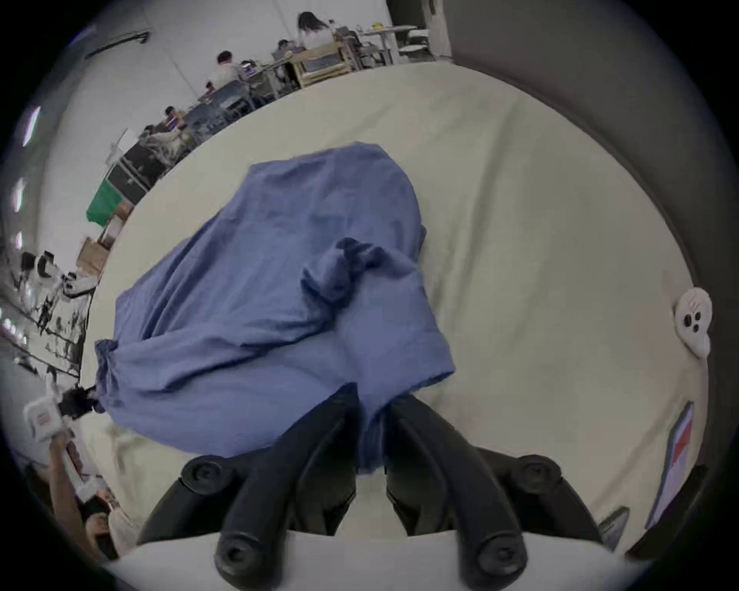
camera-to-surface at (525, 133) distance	0.227 m.
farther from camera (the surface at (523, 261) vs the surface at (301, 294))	The surface at (523, 261).
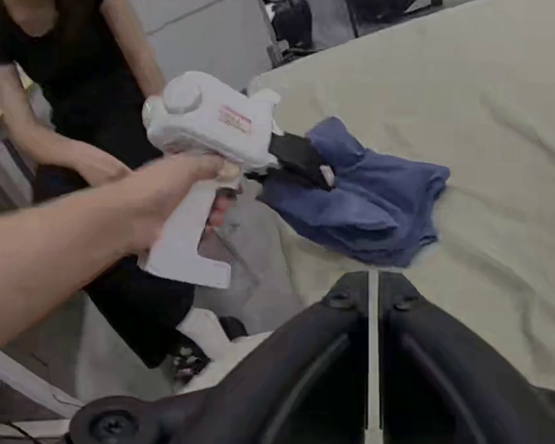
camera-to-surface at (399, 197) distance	0.426 m.
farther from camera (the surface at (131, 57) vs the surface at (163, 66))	The surface at (163, 66).
